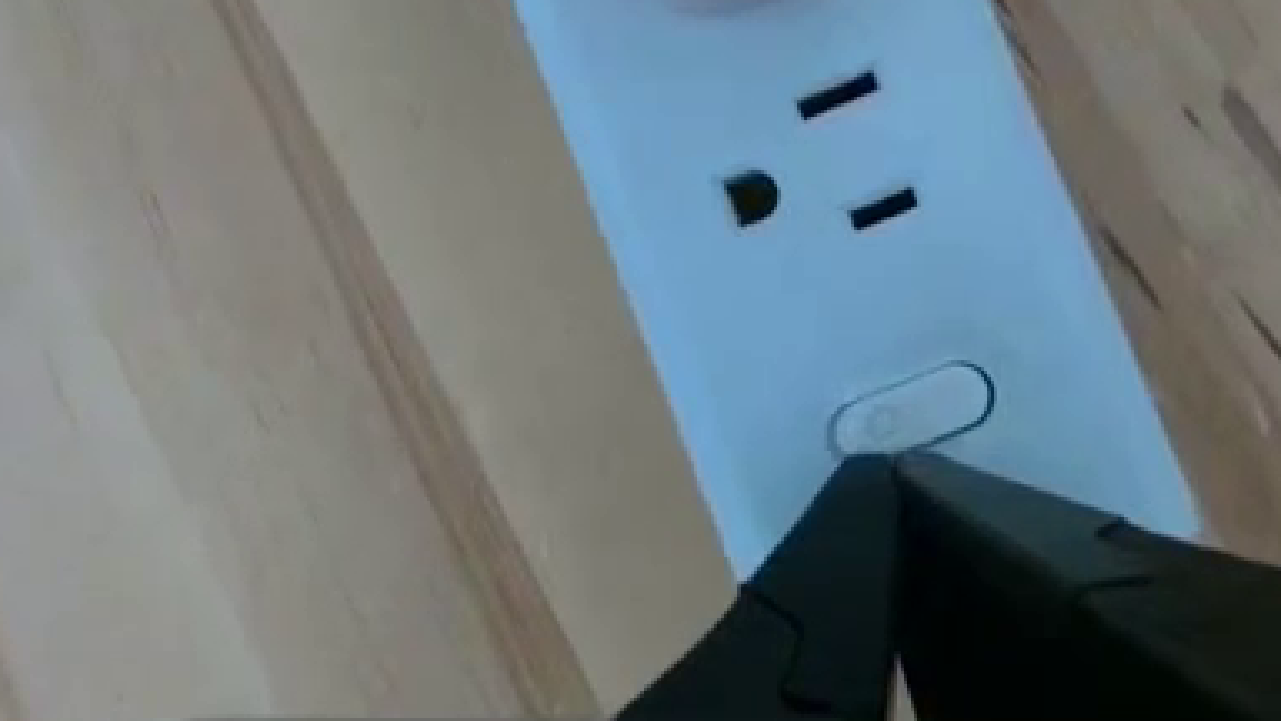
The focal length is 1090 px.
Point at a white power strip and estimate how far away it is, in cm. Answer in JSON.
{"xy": [1049, 425], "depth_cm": 10.5}
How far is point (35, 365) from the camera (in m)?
0.154
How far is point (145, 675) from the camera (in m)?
0.149
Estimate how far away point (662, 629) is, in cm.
14.2
